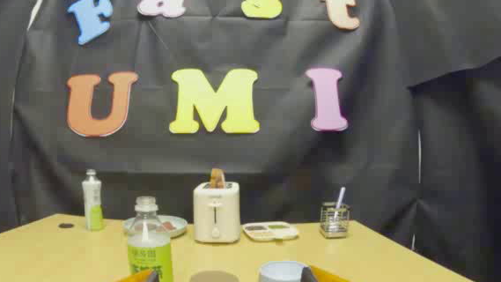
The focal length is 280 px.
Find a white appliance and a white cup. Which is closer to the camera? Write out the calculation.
White appliance: pixel (216, 200), depth: about 74.6 cm
White cup: pixel (279, 275), depth: about 36.8 cm
Comparison: 36.8 < 74.6
Closer to the camera: white cup
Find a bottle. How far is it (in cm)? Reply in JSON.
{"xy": [150, 241], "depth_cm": 34.5}
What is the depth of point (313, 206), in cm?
106.8
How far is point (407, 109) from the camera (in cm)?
105.4
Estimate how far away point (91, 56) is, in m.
1.08
